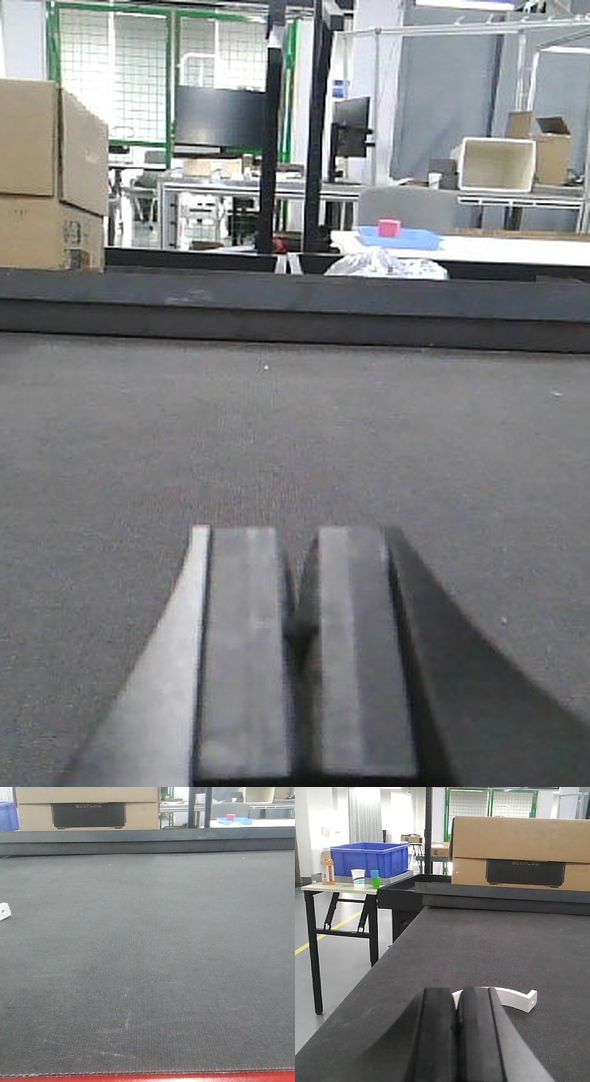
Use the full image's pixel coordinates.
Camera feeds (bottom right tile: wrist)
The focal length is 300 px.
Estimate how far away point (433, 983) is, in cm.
51.3
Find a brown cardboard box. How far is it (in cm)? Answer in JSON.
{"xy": [525, 848], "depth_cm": 99.7}
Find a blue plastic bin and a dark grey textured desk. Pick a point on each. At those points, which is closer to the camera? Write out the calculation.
Blue plastic bin: at (369, 857), depth ≈ 169.9 cm
Dark grey textured desk: at (556, 959), depth ≈ 59.9 cm
Compare the depths: 59.9 < 169.9
Closer: dark grey textured desk
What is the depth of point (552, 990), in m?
0.47
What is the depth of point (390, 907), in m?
1.56
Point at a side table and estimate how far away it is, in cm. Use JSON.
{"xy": [335, 885], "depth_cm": 164.7}
